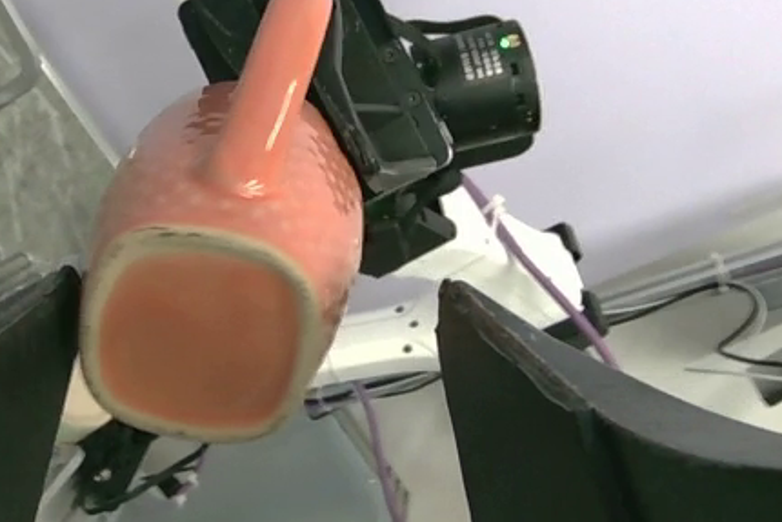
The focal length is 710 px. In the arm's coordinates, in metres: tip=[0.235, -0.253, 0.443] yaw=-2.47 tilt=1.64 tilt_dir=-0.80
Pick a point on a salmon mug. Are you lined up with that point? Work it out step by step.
Salmon mug: pixel (226, 255)
Going straight down, the gripper lands at: (258, 291)
Error right in the picture ~ -0.023 m
Error up in the picture ~ -0.013 m, ignoring height (the point only appears above the landing spot because of the viewpoint)
Picture right, in the arm's axes = (cos(yaw), sin(yaw)) = (cos(-2.47), sin(-2.47)) = (-0.783, -0.622)
Picture up, in the arm's axes = (-sin(yaw), cos(yaw)) = (0.622, -0.783)
Move = error right * picture right + error up * picture up = -0.023 * (-0.783, -0.622) + (-0.013) * (0.622, -0.783) = (0.010, 0.024) m
Goal = tip + move = (0.235, -0.253) + (0.010, 0.024) = (0.245, -0.229) m
Length of the move = sqrt(0.010**2 + 0.024**2) = 0.026 m
Lined up (within 0.02 m)? 0.026 >= 0.02, so no
